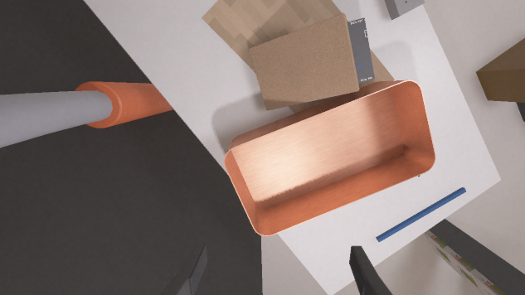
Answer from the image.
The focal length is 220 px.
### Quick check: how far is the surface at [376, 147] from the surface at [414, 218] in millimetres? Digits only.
230

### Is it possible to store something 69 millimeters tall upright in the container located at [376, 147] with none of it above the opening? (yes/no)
yes

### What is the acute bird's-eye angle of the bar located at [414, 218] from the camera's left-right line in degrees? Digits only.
31

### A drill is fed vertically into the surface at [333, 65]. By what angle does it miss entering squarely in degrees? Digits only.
31

